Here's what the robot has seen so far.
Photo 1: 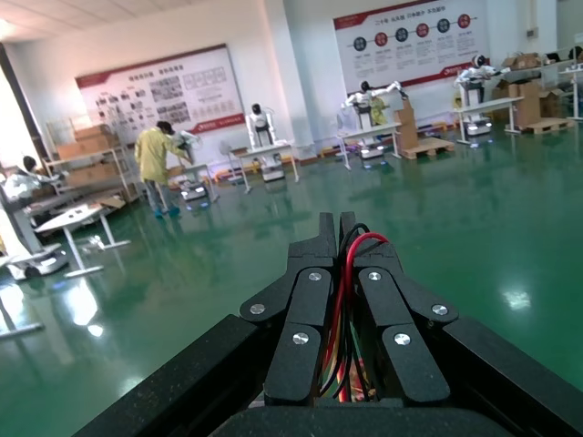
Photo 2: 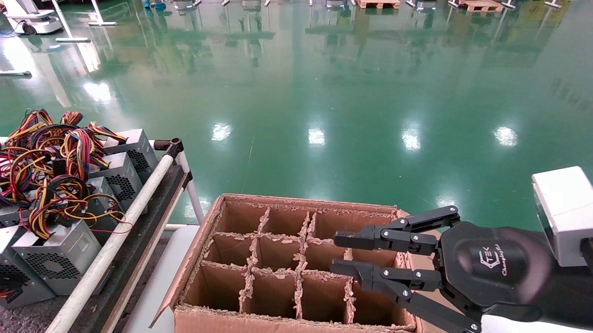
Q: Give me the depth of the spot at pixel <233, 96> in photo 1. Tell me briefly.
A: Depth: 10.12 metres.
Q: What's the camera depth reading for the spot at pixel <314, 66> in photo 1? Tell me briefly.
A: Depth: 10.02 metres.
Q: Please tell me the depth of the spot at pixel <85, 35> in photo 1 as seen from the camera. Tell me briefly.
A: Maybe 9.69 metres.
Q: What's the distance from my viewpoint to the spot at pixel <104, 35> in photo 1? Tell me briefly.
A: That's 9.69 metres.
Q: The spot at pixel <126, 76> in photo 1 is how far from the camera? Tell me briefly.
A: The spot at pixel <126, 76> in photo 1 sits about 9.97 metres away.
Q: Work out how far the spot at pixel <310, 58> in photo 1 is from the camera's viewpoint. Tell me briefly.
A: The camera is 9.97 metres from the spot at pixel <310, 58> in photo 1.
